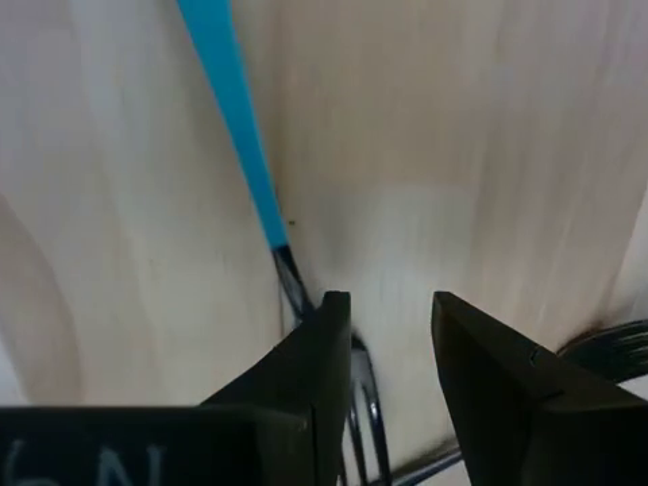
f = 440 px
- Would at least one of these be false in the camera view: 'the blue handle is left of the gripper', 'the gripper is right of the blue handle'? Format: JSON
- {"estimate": "no"}
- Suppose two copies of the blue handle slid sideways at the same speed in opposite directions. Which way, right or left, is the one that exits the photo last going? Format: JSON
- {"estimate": "right"}
